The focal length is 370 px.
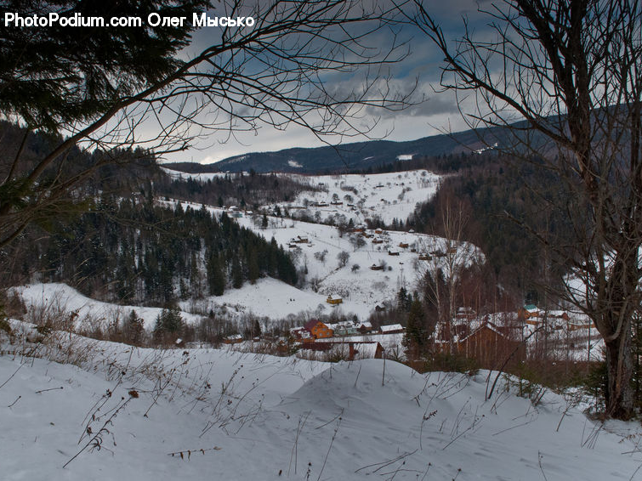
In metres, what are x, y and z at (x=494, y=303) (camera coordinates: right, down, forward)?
(7.25, 2.66, 15.69)

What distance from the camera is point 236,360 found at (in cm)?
582

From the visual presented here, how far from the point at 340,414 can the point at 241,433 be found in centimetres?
107

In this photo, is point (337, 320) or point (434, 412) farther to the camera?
point (337, 320)

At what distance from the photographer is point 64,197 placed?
3532 millimetres

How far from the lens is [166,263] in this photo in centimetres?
6760

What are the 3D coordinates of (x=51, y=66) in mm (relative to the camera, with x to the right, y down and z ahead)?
(-2315, -1491, 3081)

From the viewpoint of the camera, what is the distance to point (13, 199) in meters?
2.83

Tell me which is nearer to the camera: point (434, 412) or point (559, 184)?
point (434, 412)

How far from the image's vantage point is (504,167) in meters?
5.46

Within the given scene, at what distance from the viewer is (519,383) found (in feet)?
14.7

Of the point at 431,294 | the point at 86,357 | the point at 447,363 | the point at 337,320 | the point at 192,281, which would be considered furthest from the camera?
the point at 192,281

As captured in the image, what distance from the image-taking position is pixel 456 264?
1230 cm

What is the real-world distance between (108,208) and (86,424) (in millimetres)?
2564

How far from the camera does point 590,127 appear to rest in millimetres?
3823

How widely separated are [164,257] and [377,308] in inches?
1546

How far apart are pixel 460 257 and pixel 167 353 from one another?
391 inches

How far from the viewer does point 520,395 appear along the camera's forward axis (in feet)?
14.5

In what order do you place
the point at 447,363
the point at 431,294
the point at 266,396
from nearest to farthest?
the point at 266,396
the point at 447,363
the point at 431,294

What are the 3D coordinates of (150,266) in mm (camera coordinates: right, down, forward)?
(-28734, 4374, 60824)

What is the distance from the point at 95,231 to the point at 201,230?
49.9 inches

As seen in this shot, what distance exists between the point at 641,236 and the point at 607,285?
650mm
